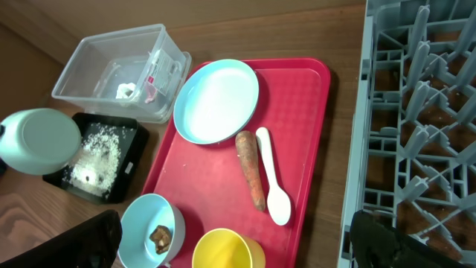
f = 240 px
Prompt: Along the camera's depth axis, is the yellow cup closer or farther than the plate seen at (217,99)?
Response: closer

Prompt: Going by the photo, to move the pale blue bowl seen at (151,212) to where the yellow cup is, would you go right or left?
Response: right

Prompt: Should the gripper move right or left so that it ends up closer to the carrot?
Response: right

